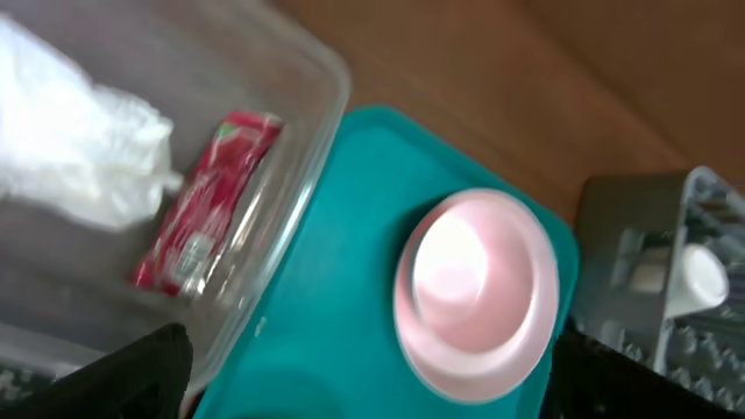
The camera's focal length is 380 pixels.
shift to point the jaws at the white tissue @ <82, 140> ... 0.163 m left / 0.015 m up
the red wrapper @ <204, 203> horizontal side vs hand ... left
left or right from the jaws to the white cup @ <687, 274> ... right
fingertip approach distance the white cup @ <687, 274> ... 0.203 m
measured depth of the white tissue @ <82, 140> ... 0.210 m
